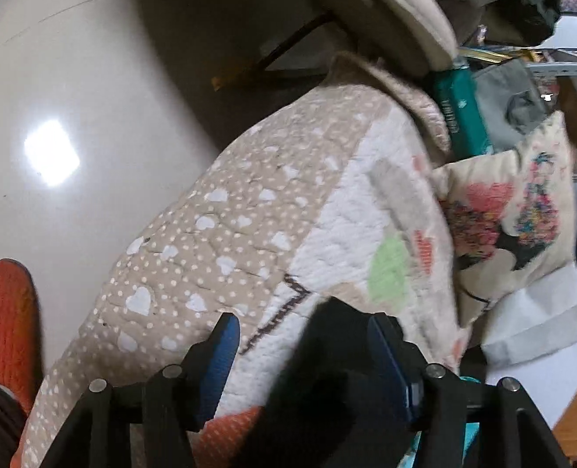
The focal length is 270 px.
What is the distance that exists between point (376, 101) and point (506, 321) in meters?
0.647

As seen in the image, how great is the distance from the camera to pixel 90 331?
0.403 ft

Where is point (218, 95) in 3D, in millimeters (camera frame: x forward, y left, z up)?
(536, 161, 310)

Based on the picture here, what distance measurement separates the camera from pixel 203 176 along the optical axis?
0.206 m

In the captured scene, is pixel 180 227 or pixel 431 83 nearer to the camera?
pixel 180 227

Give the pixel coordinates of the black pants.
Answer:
[332, 390]

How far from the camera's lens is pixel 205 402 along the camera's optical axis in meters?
0.069

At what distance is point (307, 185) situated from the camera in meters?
0.214

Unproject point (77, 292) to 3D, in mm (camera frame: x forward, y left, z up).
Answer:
(324, 334, -86)

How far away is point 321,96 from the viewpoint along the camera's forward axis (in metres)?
0.305

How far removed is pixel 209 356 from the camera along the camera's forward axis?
3.29 inches

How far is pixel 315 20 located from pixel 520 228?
54.7cm

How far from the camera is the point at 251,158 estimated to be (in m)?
0.220

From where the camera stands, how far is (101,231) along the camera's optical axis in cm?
36.4

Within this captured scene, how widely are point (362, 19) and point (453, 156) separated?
0.287 metres

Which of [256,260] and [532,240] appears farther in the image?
[532,240]

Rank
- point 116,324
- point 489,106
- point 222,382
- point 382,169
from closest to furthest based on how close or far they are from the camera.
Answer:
point 222,382
point 116,324
point 382,169
point 489,106

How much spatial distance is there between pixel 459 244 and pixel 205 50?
26.93 inches
